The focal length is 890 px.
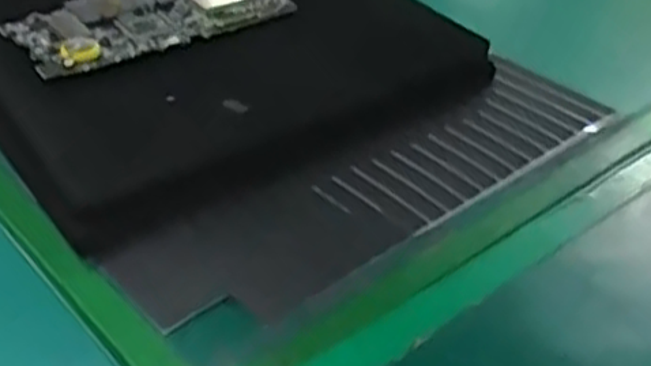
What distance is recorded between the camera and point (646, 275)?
14.84 inches

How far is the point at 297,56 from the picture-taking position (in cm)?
45.6

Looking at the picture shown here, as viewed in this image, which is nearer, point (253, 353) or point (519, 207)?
point (253, 353)

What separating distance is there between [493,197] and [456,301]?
0.067 meters

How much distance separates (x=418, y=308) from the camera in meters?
0.367

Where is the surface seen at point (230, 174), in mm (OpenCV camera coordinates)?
(-45, -4, 427)

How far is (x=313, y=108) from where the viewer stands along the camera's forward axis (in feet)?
1.444

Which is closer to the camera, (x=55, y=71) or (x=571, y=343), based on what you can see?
(x=571, y=343)

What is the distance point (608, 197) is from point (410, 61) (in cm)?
12.0

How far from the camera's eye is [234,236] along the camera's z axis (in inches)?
17.50

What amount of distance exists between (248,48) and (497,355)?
212 mm

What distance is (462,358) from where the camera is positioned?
0.348 metres

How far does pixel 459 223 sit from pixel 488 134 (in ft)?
0.351

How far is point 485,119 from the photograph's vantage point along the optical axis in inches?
19.54

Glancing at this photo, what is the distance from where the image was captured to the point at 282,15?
502mm

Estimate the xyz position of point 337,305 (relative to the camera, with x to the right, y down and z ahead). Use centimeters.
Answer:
(0.5, 5.1, 37.1)

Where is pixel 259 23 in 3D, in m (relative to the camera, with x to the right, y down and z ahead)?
(-0.036, -0.088, 0.493)

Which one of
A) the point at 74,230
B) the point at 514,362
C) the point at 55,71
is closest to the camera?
the point at 514,362

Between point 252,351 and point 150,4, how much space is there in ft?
0.755

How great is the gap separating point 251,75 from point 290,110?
3.0 centimetres

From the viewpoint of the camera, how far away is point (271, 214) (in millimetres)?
455

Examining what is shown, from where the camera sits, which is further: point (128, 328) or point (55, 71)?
point (55, 71)

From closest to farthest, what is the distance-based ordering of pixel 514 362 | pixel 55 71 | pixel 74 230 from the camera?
pixel 514 362 < pixel 74 230 < pixel 55 71
